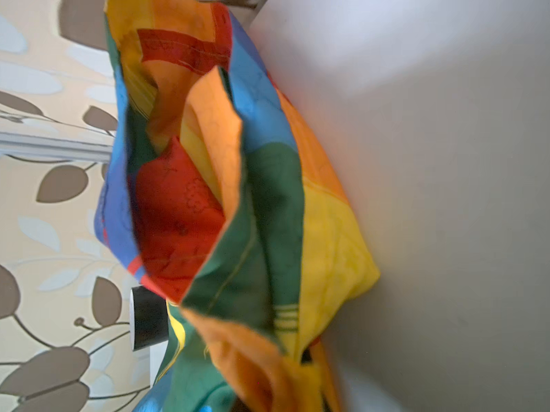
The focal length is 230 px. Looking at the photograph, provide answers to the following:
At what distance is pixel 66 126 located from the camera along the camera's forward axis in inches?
16.69

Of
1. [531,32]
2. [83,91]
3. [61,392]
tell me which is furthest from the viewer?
[61,392]

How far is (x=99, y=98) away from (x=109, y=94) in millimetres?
23

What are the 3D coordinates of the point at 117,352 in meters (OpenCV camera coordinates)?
(-0.377, 0.328, 0.568)

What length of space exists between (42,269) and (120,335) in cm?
21.8

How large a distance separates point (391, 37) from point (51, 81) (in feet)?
1.293

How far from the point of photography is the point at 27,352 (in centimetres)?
48.2

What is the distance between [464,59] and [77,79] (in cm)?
38.8

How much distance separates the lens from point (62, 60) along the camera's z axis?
0.835 ft

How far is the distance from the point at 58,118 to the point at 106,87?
17.0cm

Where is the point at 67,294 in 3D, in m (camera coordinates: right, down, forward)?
(-0.457, 0.181, 0.520)

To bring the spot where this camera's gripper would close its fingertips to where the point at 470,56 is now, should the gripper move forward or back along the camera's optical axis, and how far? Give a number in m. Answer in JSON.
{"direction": "back", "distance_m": 0.036}

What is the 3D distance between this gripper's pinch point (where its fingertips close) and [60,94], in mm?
418

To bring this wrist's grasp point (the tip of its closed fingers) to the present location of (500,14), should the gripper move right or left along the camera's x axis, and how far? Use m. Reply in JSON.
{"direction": "right", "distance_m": 0.055}

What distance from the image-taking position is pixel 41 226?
1.643 ft

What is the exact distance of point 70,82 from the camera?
0.292m

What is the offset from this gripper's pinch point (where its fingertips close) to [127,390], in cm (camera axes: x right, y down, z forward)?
(-35.8, 37.2, 48.1)

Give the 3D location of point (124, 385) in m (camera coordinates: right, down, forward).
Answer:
(-0.363, 0.405, 0.573)

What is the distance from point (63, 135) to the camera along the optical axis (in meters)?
0.470

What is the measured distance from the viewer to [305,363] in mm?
71

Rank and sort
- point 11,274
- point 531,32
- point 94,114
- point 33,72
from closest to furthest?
point 531,32 → point 33,72 → point 94,114 → point 11,274

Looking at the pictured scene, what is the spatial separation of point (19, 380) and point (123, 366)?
17.5cm

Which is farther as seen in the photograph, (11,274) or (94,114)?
(11,274)

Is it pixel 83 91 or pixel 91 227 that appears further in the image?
pixel 91 227

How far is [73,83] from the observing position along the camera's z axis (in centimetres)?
29.5

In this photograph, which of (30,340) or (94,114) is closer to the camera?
(94,114)

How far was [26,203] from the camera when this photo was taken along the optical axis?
49.0 centimetres
